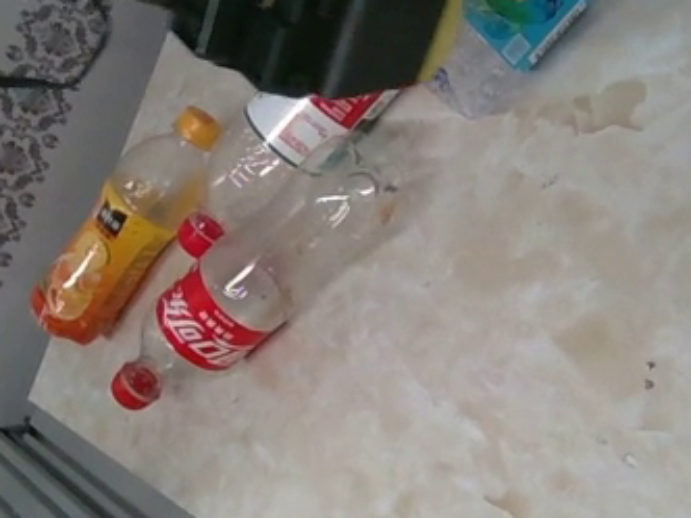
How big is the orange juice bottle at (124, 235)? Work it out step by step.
Actual size: about 20.5 cm
Opposite edges: (58, 335), (207, 112)
Size in the image = sqrt((207 - 58)^2 + (335 - 112)^2) = 268 px
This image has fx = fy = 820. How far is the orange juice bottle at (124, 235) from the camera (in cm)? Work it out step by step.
Distance = focal length * actual size / size in the image = 820 * 20.5 / 268 = 62.7 cm
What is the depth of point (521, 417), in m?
0.37
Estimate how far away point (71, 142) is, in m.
0.78
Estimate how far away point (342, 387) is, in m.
0.46
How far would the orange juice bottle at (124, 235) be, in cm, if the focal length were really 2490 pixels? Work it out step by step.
Distance = focal length * actual size / size in the image = 2490 * 20.5 / 268 = 190.5 cm
